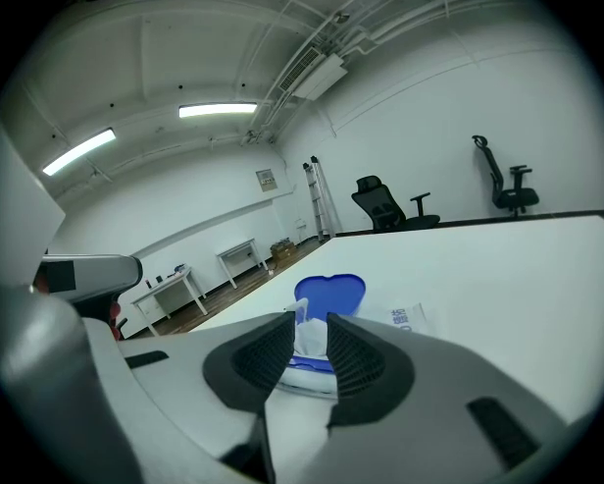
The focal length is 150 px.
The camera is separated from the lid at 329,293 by 0.20 metres.
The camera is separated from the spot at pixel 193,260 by 2.62 metres.
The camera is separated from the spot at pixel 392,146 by 1.77 metres.
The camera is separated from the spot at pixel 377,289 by 0.23 metres.
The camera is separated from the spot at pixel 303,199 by 3.74 metres.
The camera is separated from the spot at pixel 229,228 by 3.05 metres.
